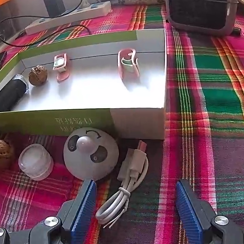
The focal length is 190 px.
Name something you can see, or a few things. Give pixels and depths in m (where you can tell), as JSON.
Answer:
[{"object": "white jar", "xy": [35, 161], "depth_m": 0.138}, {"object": "open green-and-white box", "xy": [42, 120], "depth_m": 0.157}, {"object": "coiled white cable", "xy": [126, 185]}, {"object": "panda-faced dome", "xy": [90, 153], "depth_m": 0.131}]

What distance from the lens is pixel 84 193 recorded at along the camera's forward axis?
0.099 metres

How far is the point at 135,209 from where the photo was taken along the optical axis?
0.117 metres

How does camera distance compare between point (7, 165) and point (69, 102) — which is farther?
point (69, 102)

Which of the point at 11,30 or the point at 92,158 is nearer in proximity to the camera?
the point at 92,158

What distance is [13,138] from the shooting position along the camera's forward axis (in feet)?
0.612

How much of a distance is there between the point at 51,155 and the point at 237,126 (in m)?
0.167

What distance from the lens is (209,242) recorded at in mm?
61

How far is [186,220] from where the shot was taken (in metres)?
0.085

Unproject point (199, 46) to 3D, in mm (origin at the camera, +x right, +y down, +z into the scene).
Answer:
(110, -113, 247)

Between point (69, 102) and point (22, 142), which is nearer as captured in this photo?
point (22, 142)

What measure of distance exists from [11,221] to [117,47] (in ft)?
0.770

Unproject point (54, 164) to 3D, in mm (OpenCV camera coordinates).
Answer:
(-58, 35, 154)

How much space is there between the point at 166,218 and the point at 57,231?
71 mm

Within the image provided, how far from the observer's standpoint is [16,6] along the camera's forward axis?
53.1 cm

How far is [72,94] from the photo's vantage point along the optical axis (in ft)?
0.697

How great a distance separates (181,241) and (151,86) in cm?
14.8

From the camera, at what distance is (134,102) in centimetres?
18.4
